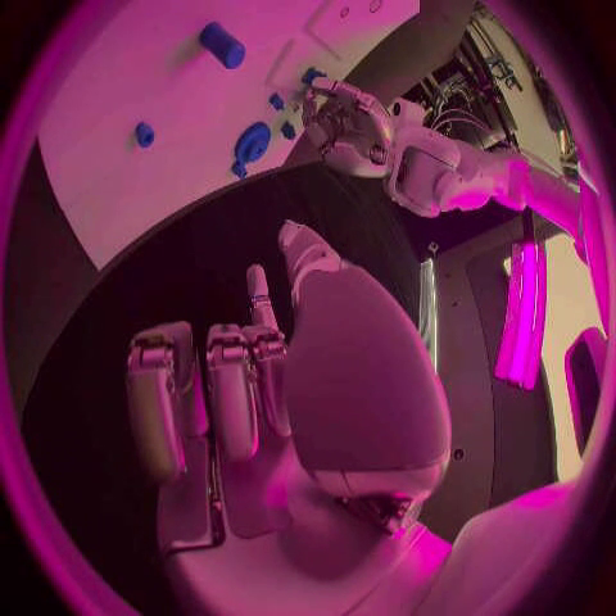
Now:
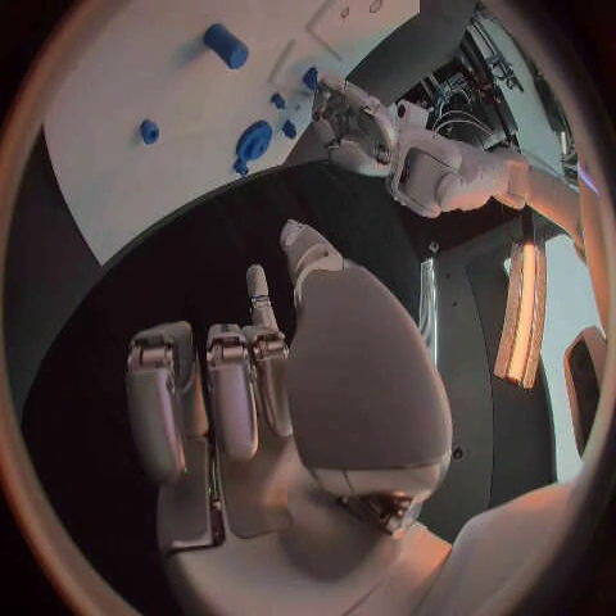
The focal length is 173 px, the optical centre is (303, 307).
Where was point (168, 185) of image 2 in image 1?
[166, 188]
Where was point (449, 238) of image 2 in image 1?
[449, 238]
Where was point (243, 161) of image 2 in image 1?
[241, 162]
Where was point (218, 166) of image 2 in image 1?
[216, 168]
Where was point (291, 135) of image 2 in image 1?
[290, 136]
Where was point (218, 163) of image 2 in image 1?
[216, 165]
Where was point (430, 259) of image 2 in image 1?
[430, 260]
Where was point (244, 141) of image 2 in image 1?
[242, 143]
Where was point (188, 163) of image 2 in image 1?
[185, 166]
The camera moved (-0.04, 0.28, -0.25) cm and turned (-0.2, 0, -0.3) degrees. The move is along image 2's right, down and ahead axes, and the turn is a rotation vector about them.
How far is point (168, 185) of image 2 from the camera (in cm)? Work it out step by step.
Match in image 1: (166, 188)
Lens distortion: too large to triangulate
Estimated depth: about 15.6 cm
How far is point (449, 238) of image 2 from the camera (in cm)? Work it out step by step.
Match in image 1: (449, 238)
Lens distortion: too large to triangulate
Estimated depth: about 191.6 cm
